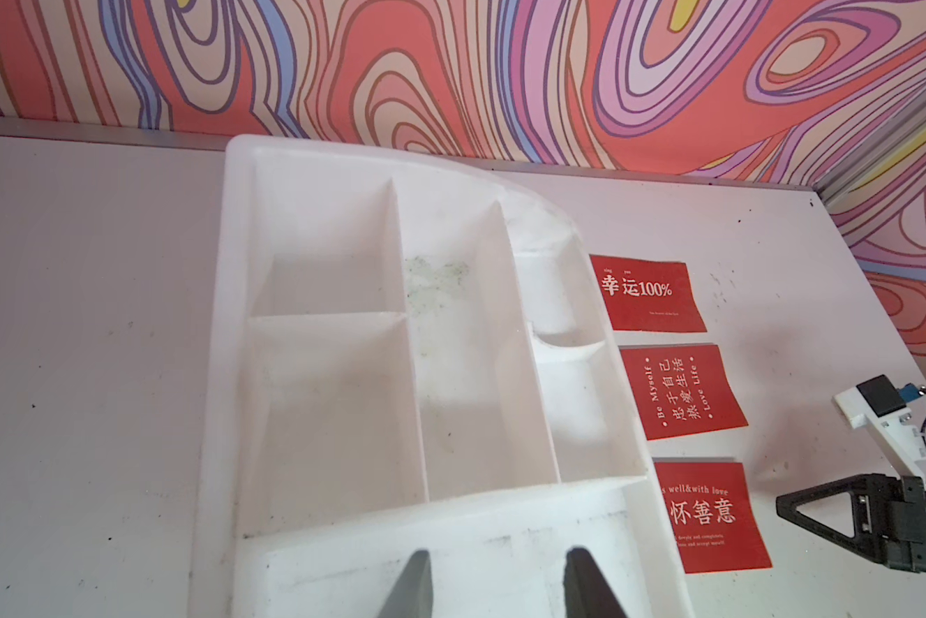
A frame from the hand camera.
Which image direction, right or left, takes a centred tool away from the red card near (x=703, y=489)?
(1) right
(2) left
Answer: 2
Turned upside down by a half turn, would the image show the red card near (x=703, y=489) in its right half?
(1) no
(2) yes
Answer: 1
